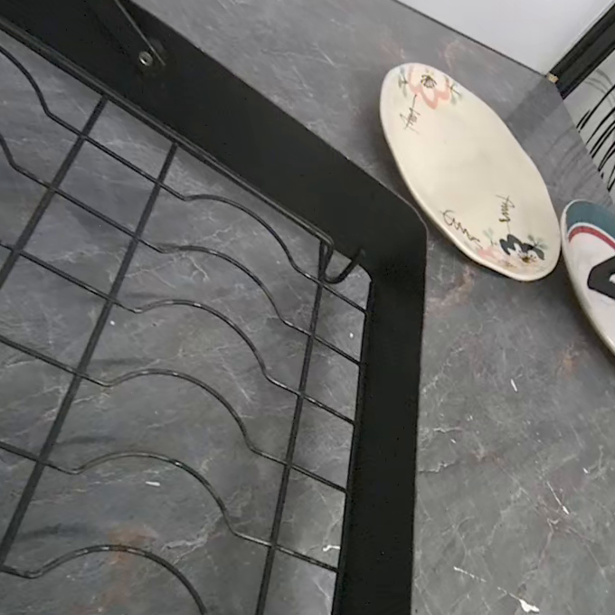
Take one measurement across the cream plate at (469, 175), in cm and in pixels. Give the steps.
True span ≈ 19.8 cm
Edge pixels: (392, 69), (543, 277)
Apparent span = sqrt((543 - 392)^2 + (277 - 69)^2) = 257 px
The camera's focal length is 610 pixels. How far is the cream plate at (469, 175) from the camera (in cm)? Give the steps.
Depth = focal length * true span / apparent span = 610 * 19.8 / 257 = 47.0 cm
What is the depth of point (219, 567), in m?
0.252
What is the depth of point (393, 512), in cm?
23.9
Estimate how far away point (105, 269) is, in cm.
27.5
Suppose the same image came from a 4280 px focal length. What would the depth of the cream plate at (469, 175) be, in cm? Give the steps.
Depth = focal length * true span / apparent span = 4280 * 19.8 / 257 = 329.7 cm
